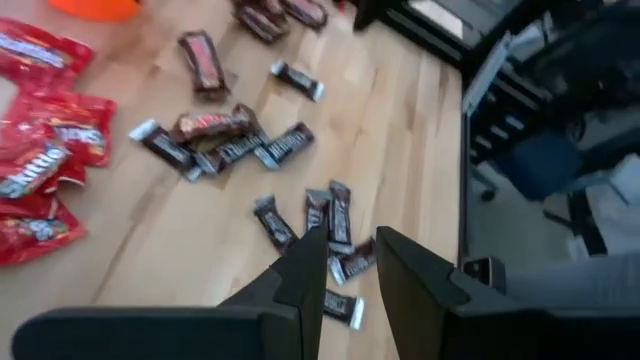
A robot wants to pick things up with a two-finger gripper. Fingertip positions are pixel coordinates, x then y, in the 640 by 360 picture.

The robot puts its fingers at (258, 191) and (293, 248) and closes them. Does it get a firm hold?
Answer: Yes

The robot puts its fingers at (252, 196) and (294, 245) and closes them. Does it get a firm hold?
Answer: Yes

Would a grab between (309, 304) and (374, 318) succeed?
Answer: Yes

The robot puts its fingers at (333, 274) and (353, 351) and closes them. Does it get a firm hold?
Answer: No

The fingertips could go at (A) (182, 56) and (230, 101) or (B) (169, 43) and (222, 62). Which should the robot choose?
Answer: B

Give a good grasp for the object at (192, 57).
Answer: [[180, 68], [224, 66]]

